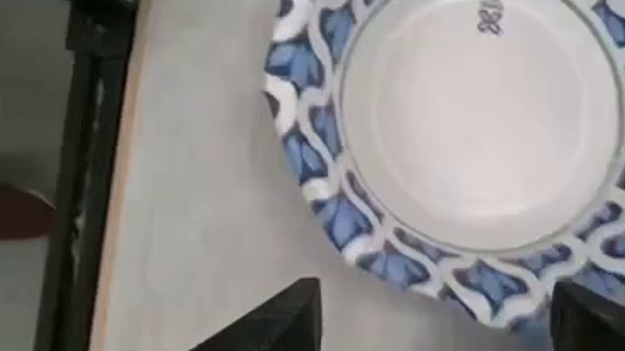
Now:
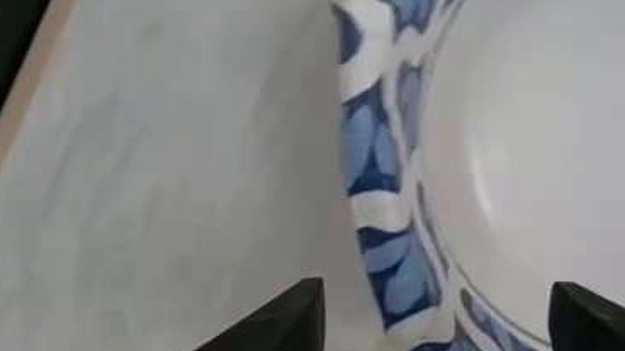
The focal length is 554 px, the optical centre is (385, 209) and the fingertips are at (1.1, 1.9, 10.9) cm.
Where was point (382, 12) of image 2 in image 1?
[286, 86]
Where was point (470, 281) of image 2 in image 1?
[403, 222]
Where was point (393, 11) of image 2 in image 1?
[291, 83]
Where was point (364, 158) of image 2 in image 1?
[300, 164]
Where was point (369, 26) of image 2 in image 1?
[281, 96]
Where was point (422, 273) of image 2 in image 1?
[353, 217]
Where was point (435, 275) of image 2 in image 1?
[368, 219]
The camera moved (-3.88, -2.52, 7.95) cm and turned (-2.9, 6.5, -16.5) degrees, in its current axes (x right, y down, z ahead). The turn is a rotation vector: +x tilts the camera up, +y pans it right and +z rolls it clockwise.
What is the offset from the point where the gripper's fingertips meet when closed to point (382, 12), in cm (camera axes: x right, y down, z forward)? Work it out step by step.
Same point in image 1: (286, 86)
Lens distortion: small
Without the rotation = (286, 86) rotated by (2.9, -6.5, 16.5) degrees = (264, 20)
Shift in x = 264 - 382 = -118 px
Pixels from centre = 264 - 385 = -121 px
Depth = (focal length * move right - pixels from centre * move ahead) / shift = (554 * (-3.88) - (-121) * 7.95) / (-118) = (-2149.52 - (-961.95)) / (-118) = -1187.57 / (-118) = 10.1 cm
Right of the camera = (x - centre x) * depth / focal length = (382 - 385) * 10.1 / 554 = -0.1 cm
Down from the camera = (y - centre y) * depth / focal length = (12 - 209) * 10.1 / 554 = -3.6 cm
Offset = (right, down, depth) - fingertips = (-0.1, -3.6, 10.1) - (1.1, 1.9, 10.9) = (-1.2, -5.5, -0.8) cm
Between the fingers? no
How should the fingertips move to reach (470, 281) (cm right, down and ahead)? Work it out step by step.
Same point in image 1: (403, 222)
Lens distortion: small
Without the rotation = (403, 222) rotated by (2.9, -6.5, 16.5) degrees = (340, 190)
Shift in x = 340 - 470 = -130 px
Pixels from centre = 340 - 385 = -45 px
Depth = (focal length * move right - pixels from centre * move ahead) / shift = (554 * (-3.88) - (-45) * 7.95) / (-130) = (-2149.52 - (-357.75)) / (-130) = -1791.77 / (-130) = 13.8 cm
Right of the camera = (x - centre x) * depth / focal length = (470 - 385) * 13.8 / 554 = 2.1 cm
Down from the camera = (y - centre y) * depth / focal length = (281 - 209) * 13.8 / 554 = 1.8 cm
Offset = (right, down, depth) - fingertips = (2.1, 1.8, 13.8) - (1.1, 1.9, 10.9) = (1.0, -0.1, 2.9) cm
Between the fingers? no
